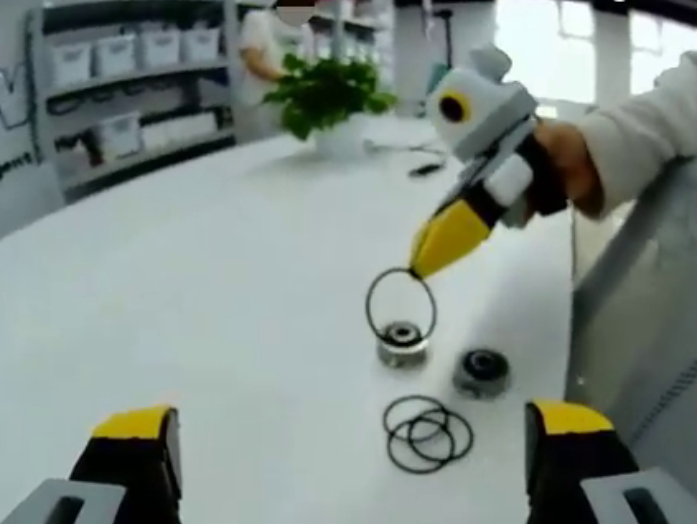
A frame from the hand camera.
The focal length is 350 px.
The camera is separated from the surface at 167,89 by 90 inches.
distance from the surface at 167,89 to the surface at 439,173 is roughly 100 inches
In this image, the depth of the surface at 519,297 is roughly 13 inches.
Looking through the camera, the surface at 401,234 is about 19 inches away.
